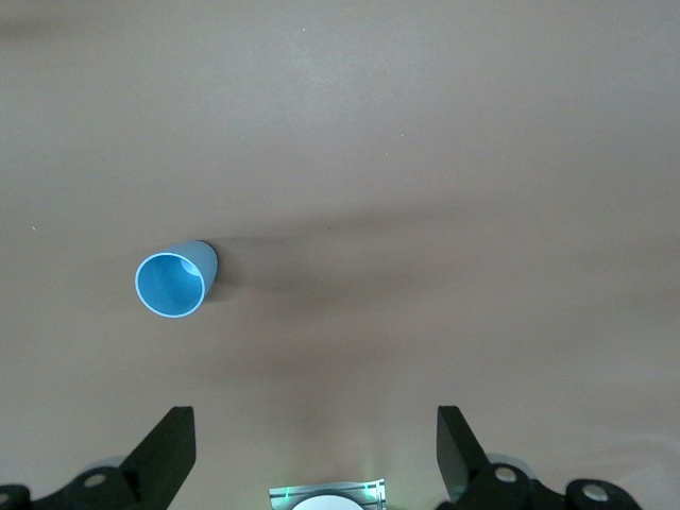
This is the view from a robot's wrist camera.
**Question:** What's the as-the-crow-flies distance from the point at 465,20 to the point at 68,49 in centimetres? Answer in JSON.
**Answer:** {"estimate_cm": 47.2}

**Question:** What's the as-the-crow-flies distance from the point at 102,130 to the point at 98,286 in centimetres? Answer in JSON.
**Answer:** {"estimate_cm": 21.3}

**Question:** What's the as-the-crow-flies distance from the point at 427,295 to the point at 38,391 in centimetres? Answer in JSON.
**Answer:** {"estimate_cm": 60.4}

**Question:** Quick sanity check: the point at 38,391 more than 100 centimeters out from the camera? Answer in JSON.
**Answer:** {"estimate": false}

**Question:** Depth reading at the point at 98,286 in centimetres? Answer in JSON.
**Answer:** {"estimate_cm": 57.3}

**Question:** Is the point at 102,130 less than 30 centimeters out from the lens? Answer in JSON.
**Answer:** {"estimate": false}

